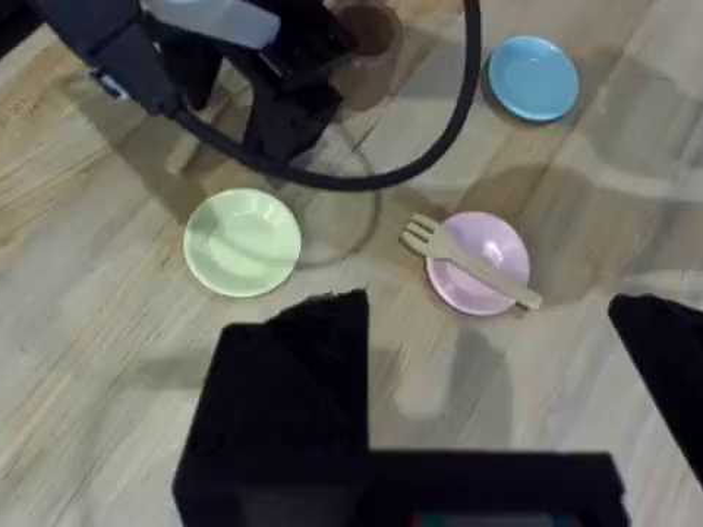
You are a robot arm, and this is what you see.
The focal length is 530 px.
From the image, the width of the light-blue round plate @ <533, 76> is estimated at 8 centimetres.
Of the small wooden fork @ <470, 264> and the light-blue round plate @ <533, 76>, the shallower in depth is the small wooden fork.
